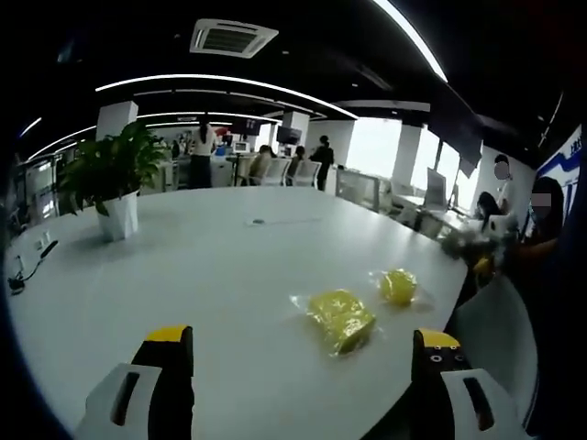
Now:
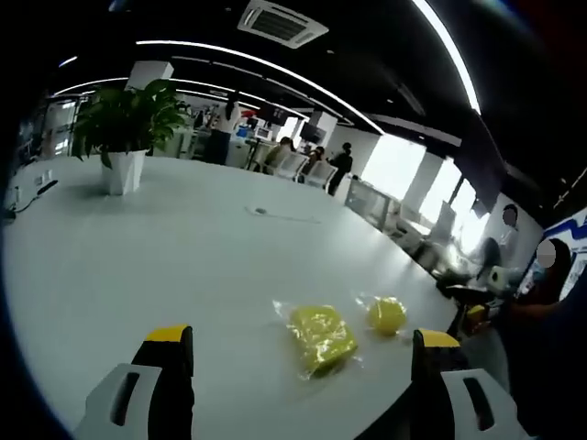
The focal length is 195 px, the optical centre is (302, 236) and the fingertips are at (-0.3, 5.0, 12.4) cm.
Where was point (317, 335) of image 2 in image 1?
[336, 316]
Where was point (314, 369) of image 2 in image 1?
[340, 346]
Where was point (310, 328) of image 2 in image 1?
[328, 311]
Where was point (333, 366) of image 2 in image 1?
[357, 340]
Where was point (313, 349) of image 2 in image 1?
[335, 328]
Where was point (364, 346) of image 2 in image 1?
[382, 318]
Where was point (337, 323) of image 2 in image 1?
[352, 302]
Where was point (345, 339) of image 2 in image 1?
[363, 314]
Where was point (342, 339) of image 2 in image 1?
[360, 314]
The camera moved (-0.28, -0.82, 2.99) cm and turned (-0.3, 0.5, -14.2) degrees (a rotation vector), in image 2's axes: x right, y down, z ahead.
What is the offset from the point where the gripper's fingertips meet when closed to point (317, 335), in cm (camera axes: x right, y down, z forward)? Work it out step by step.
Match in image 1: (336, 316)
Lens distortion: too large to triangulate
Depth ~ 22.7 cm
Right of the camera ~ 1.8 cm
Down from the camera ~ 12.8 cm
Offset = (right, down, depth) - fingertips = (1.8, 12.8, 22.7) - (-0.3, 5.0, 12.4) = (2.1, 7.8, 10.3) cm
Is that point where the fingertips would close? no
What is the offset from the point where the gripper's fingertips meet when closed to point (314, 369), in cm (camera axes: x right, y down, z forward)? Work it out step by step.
Match in image 1: (340, 346)
Lens distortion: too large to triangulate
Depth ~ 20.4 cm
Right of the camera ~ 1.4 cm
Down from the camera ~ 17.0 cm
Offset = (right, down, depth) - fingertips = (1.4, 17.0, 20.4) - (-0.3, 5.0, 12.4) = (1.7, 12.0, 8.0) cm
Is that point where the fingertips would close? no
